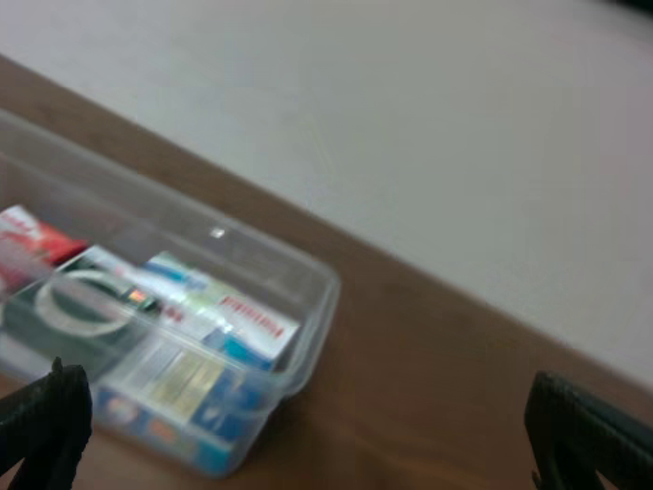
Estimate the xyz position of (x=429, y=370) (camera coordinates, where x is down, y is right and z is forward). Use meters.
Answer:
(0.123, 0.100, 0.436)

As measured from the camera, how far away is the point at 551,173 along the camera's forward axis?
0.542 metres

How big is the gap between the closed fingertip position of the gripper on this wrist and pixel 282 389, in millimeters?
135

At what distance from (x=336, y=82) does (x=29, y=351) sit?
0.466 m

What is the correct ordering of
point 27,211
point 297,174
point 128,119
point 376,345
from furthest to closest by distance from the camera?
1. point 128,119
2. point 297,174
3. point 376,345
4. point 27,211

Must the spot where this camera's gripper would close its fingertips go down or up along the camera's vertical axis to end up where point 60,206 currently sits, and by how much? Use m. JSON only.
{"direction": "up", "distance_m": 0.067}

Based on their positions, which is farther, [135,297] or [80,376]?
[135,297]

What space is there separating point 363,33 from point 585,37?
24.5cm

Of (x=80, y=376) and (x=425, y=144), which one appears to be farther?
(x=425, y=144)

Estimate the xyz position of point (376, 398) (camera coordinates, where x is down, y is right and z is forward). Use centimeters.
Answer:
(12.9, 4.1, 37.4)

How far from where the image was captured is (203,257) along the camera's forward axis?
34.8cm

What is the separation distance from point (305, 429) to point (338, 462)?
31 millimetres

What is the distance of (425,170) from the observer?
0.583 metres

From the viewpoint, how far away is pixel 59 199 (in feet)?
1.154

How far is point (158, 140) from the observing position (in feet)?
2.076

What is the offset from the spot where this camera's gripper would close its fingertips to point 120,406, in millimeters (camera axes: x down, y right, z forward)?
(60, -117, 158)

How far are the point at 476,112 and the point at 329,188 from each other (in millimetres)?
215

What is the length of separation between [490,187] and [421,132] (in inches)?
4.39

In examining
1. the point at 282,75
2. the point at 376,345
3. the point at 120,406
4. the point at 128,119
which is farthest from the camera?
the point at 128,119

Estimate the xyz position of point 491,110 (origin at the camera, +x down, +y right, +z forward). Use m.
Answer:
(-0.161, 0.198, 0.536)

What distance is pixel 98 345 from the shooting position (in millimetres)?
245

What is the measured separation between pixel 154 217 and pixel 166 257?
0.115ft

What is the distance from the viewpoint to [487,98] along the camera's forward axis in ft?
1.749

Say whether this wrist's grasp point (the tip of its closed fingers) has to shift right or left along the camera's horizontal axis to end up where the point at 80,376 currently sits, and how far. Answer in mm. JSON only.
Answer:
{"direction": "left", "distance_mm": 48}

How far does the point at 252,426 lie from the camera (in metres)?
0.247

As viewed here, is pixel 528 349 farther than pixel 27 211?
Yes

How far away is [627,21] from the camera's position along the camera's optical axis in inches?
18.57
